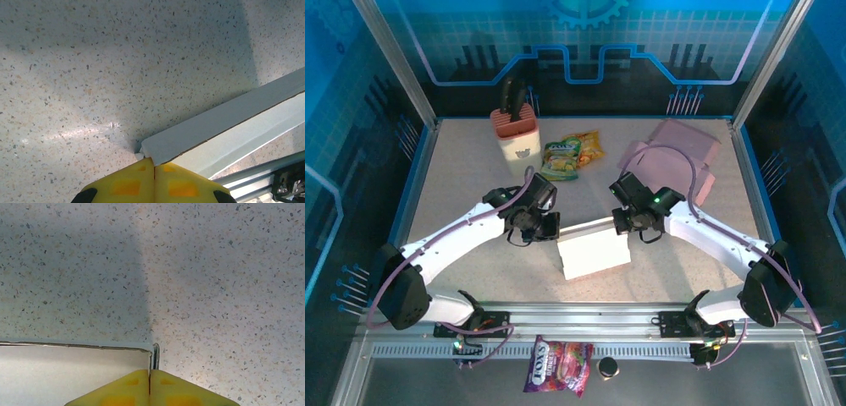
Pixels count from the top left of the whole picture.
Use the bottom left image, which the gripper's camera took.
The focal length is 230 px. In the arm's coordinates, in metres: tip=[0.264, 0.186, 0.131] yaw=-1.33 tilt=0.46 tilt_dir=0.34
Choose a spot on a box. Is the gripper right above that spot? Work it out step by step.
Box: at (46, 375)
Going straight down, the gripper lands at: (155, 335)
Offset right in the picture ≈ -0.105 m
Offset up in the picture ≈ -0.039 m
Picture right, in the arm's axes = (cos(yaw), sin(yaw)) = (cos(-1.33), sin(-1.33)) = (0.238, -0.971)
Picture up, in the arm's axes = (-sin(yaw), cos(yaw)) = (0.971, 0.238)
Move = offset right × picture right + offset up × picture up = -0.105 × (0.238, -0.971) + (-0.039) × (0.971, 0.238) = (-0.063, 0.093) m
Target = tip + move = (0.264, 0.186) + (-0.063, 0.093) = (0.201, 0.279) m
Distance to move = √((-0.063)² + 0.093²) = 0.112 m
Lined up (within 0.02 m)? 0.112 ≥ 0.02, so no
